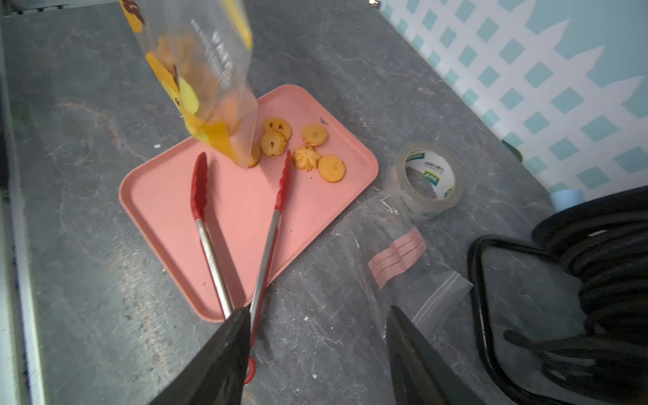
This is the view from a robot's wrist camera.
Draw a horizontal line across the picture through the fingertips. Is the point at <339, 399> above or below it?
below

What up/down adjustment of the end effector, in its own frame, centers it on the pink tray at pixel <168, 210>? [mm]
down: 56 millimetres

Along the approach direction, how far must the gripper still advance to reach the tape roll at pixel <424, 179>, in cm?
28.4 centimetres

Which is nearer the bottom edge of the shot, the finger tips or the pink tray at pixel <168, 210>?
the finger tips

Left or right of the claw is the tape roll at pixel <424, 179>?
right

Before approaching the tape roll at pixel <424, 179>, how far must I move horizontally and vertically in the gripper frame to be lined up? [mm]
right: 170 millimetres, then down: 55 millimetres

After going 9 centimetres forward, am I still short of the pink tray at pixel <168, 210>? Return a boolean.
true

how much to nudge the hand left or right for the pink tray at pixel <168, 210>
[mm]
left: 193 millimetres

